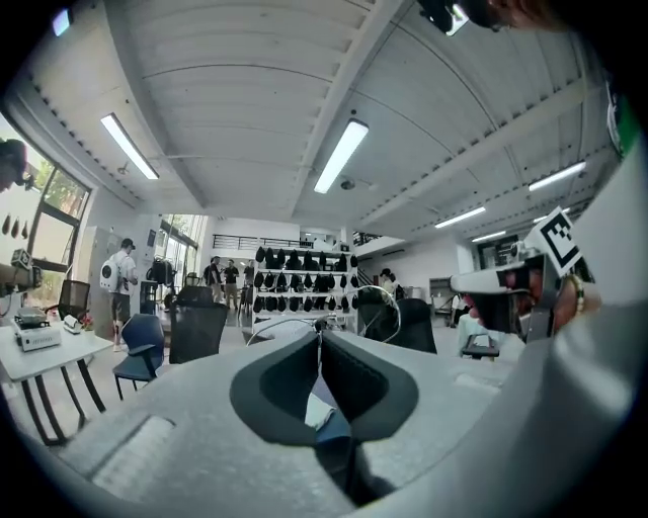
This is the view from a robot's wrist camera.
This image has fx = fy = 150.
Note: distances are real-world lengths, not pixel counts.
**Checking: how far is the point at (251, 213) from the point at (201, 139)?**
1.86 m

**In this picture, how far from the camera is the point at (251, 213)?**
3.11 m

**Distance of the point at (270, 187) relative to the point at (299, 256)?**
1.39 m

**Find the depth of the point at (321, 202).**
3.15 m

**Which has the larger depth value, the point at (299, 256) or the point at (204, 325)?**
The point at (299, 256)

**I'm trying to figure out if the point at (201, 139) or the point at (270, 187) is closer to the camera. Which?**
The point at (201, 139)

**From where this photo was taken, how far away is the point at (367, 126)?**
1.10 m

